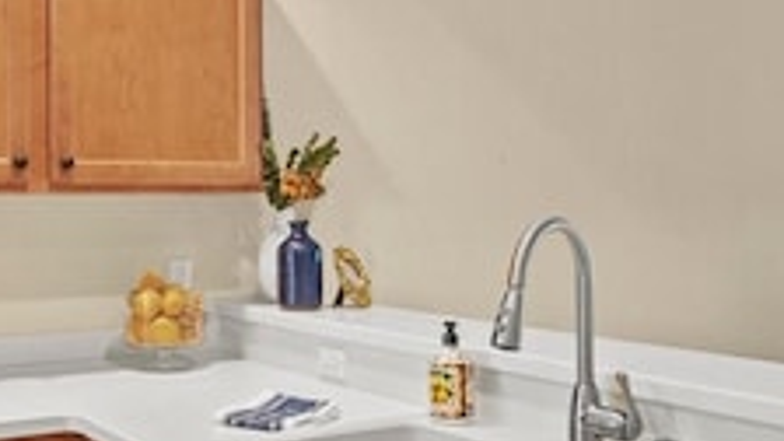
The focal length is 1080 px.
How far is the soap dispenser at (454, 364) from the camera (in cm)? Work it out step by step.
Endpoints: (451, 319), (451, 421)
Real size ≈ 19.0 cm
Size in the image = 421 - 319 = 102 px
Depth = focal length * real size / size in the image = 1080 * 19.0 / 102 = 201.2 cm
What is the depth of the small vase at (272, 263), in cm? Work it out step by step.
Endpoints: (281, 211), (265, 300)
Real size ≈ 24.4 cm
Size in the image = sqrt((281 - 265)^2 + (300 - 211)^2) = 90 px
Depth = focal length * real size / size in the image = 1080 * 24.4 / 90 = 292.8 cm
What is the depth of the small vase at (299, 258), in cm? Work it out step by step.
Endpoints: (299, 216), (299, 311)
Real size ≈ 24.8 cm
Size in the image = 311 - 216 = 95 px
Depth = focal length * real size / size in the image = 1080 * 24.8 / 95 = 281.9 cm
